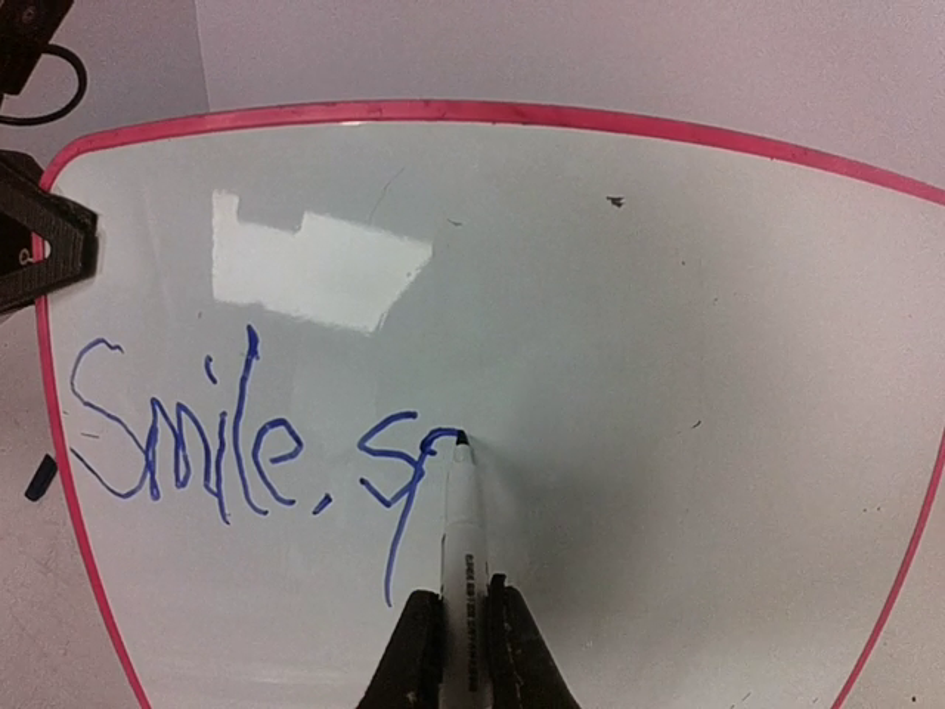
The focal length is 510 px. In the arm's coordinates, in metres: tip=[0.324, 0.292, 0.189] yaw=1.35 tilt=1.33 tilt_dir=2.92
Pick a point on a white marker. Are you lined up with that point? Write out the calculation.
White marker: pixel (459, 517)
Spot straight below the gripper: (472, 611)
Offset right in the image ≈ -0.003 m
Offset up in the image ≈ 0.025 m
Image right, in the arm's axes = (cos(yaw), sin(yaw)) = (cos(1.35), sin(1.35)) = (0.219, 0.976)
Image up, in the arm's axes = (-sin(yaw), cos(yaw)) = (-0.976, 0.219)
Move = offset right · image right + offset up · image up = -0.003 · (0.219, 0.976) + 0.025 · (-0.976, 0.219) = (-0.025, 0.003) m
Goal = tip + move = (0.324, 0.292) + (-0.025, 0.003) = (0.299, 0.295) m
Distance to move = √((-0.025)² + 0.003²) = 0.025 m
Lined up (within 0.02 m)? 0.025 ≥ 0.02, so no
